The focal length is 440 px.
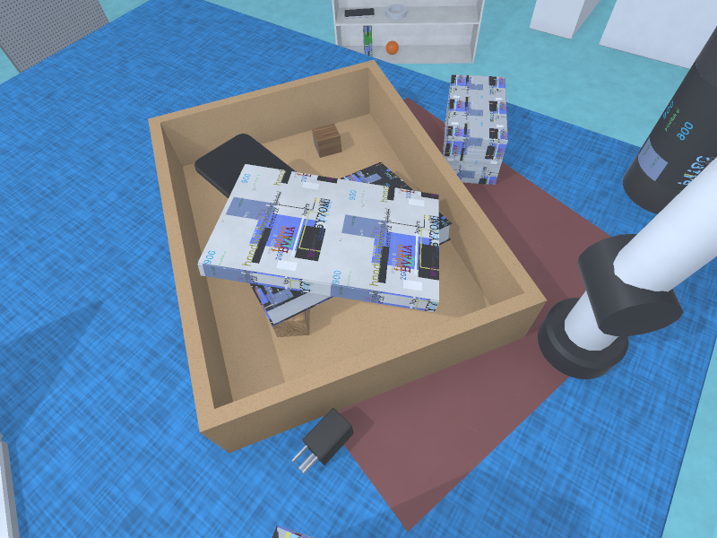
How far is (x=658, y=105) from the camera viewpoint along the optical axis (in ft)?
6.627

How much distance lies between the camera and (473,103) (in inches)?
21.04

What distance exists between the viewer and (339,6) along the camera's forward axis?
2239mm

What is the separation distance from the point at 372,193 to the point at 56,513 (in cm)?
40.1

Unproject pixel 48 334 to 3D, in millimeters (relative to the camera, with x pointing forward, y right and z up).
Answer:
(468, -329, -69)

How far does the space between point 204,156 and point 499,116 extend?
0.342 m

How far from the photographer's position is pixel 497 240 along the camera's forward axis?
415mm

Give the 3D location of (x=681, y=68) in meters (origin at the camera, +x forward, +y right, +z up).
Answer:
(2.164, 1.587, 0.984)

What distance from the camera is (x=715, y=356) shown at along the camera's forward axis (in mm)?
1356

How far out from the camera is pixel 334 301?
46.9 cm

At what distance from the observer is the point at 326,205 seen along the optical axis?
1.428 feet

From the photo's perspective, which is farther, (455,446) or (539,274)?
(539,274)

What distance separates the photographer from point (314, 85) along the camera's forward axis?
1.883 ft

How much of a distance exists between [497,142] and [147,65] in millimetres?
605

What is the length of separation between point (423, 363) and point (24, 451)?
372 millimetres

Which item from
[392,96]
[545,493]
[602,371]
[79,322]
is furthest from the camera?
[392,96]

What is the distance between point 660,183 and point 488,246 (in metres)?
0.235

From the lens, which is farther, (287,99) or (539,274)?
(287,99)

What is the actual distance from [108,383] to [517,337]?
40.5cm

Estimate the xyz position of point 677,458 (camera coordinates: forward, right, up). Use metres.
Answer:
(0.372, 0.269, -0.160)

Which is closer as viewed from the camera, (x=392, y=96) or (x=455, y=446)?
(x=455, y=446)

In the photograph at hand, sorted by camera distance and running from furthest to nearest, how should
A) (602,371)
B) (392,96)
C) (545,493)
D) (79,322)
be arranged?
(392,96) → (79,322) → (602,371) → (545,493)

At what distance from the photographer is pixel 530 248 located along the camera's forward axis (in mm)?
499
